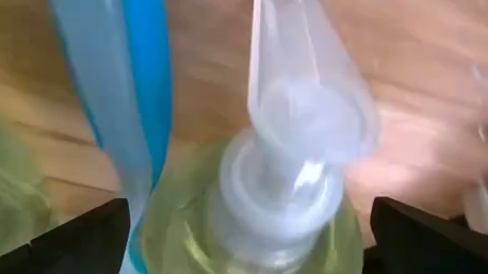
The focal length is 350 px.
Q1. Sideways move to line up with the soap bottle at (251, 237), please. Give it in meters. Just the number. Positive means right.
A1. -0.003

